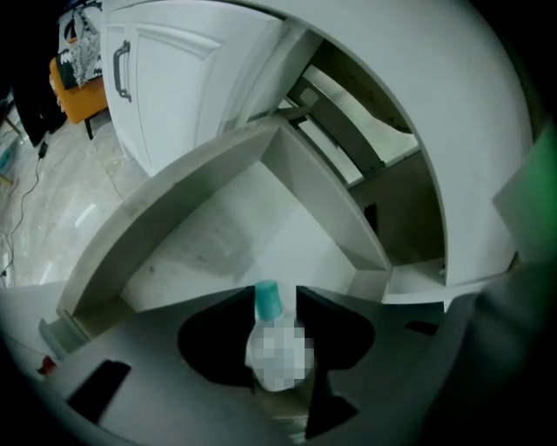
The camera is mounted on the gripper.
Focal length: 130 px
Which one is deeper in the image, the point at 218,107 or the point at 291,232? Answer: point at 291,232
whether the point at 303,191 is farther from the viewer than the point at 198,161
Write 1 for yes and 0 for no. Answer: 1
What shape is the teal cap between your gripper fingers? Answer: Roughly cylindrical
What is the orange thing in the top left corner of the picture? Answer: An orange seat with short legs
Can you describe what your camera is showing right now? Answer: A black-fingered gripper holds a pale bottle-like object with a teal cap over an open, mostly empty drawer, with a white cabinet door and a shiny tiled floor nearby.
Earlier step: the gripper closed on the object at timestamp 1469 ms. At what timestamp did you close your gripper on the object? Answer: I closed my gripper on the object at 1469 ms.
